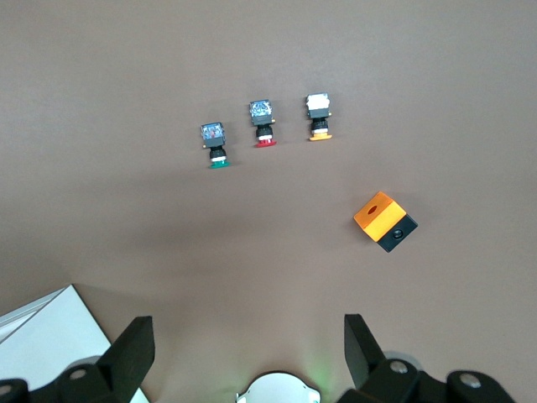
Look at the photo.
[INFO] the button at <216, 145> from gripper fingertips: 43.7 cm
